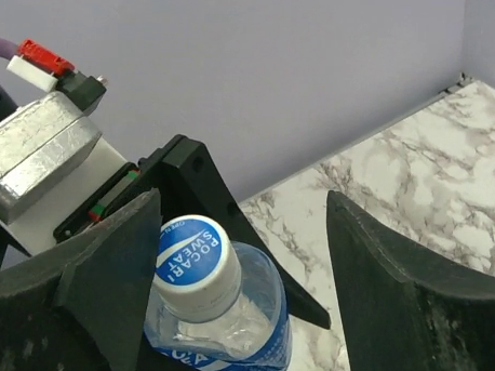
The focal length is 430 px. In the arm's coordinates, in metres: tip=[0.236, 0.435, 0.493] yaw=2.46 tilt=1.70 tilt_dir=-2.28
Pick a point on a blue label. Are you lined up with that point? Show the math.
Blue label: pixel (189, 263)
Going straight down, the gripper lands at: (279, 288)
Gap right in the image ~ -0.021 m
Gap up in the image ~ -0.017 m, ignoring height (the point only appears above the landing spot because of the viewpoint)
Image right, in the arm's axes = (cos(yaw), sin(yaw)) = (cos(2.46), sin(2.46)) = (-0.777, 0.630)
Image up, in the arm's axes = (-sin(yaw), cos(yaw)) = (-0.630, -0.777)
Move = gap right * image right + gap up * image up = -0.021 * (-0.777, 0.630) + (-0.017) * (-0.630, -0.777) = (0.027, 0.000) m
Goal = tip + move = (0.236, 0.435) + (0.027, 0.000) = (0.263, 0.435) m
Length of the move = sqrt(0.027**2 + 0.000**2) = 0.027 m
Lined up (within 0.02 m)? 0.027 >= 0.02, so no
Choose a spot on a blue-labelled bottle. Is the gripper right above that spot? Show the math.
Blue-labelled bottle: pixel (216, 317)
Going straight down, the gripper lands at: (279, 288)
Gap right in the image ~ -0.021 m
Gap up in the image ~ -0.022 m
Image right, in the arm's axes = (cos(yaw), sin(yaw)) = (cos(2.46), sin(2.46)) = (-0.777, 0.630)
Image up, in the arm's axes = (-sin(yaw), cos(yaw)) = (-0.630, -0.777)
Move = gap right * image right + gap up * image up = -0.021 * (-0.777, 0.630) + (-0.022) * (-0.630, -0.777) = (0.030, 0.004) m
Goal = tip + move = (0.236, 0.435) + (0.030, 0.004) = (0.266, 0.439) m
Length of the move = sqrt(0.030**2 + 0.004**2) = 0.030 m
Lined up (within 0.02 m)? 0.030 >= 0.02, so no
